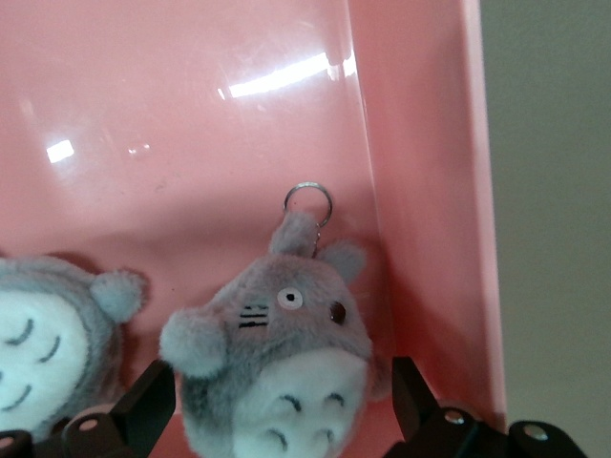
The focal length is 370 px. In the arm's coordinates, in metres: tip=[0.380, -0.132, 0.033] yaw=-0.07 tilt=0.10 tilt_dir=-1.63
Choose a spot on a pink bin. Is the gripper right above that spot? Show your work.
Pink bin: at (420, 191)
Spot straight below the gripper: (283, 364)
Gap right in the picture ≈ 0.051 m
Gap up in the picture ≈ 0.079 m
Picture right, in the arm's axes = (cos(yaw), sin(yaw)) = (cos(-0.07), sin(-0.07)) = (0.998, -0.070)
Picture up, in the arm's axes = (-sin(yaw), cos(yaw)) = (0.070, 0.998)
Move = gap right × picture right + gap up × picture up = 0.051 × (0.998, -0.070) + 0.079 × (0.070, 0.998) = (0.056, 0.075) m
New position = tip + move = (0.380, -0.132) + (0.056, 0.075) = (0.436, -0.057) m
Length of the move = √(0.056² + 0.075²) = 0.094 m
Lined up (within 0.02 m)? 0.094 ≥ 0.02, so no
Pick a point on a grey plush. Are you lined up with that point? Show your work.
Grey plush: at (277, 324)
Spot straight below the gripper: (283, 364)
Gap right in the picture ≈ -0.001 m
Gap up in the picture ≈ 0.024 m
Picture right, in the arm's axes = (cos(yaw), sin(yaw)) = (cos(-0.07), sin(-0.07)) = (0.998, -0.070)
Picture up, in the arm's axes = (-sin(yaw), cos(yaw)) = (0.070, 0.998)
Move = gap right × picture right + gap up × picture up = -0.001 × (0.998, -0.070) + 0.024 × (0.070, 0.998) = (0.001, 0.024) m
New position = tip + move = (0.380, -0.132) + (0.001, 0.024) = (0.381, -0.108) m
Length of the move = √(0.001² + 0.024²) = 0.024 m
Lined up (within 0.02 m)? 0.024 ≥ 0.02, so no
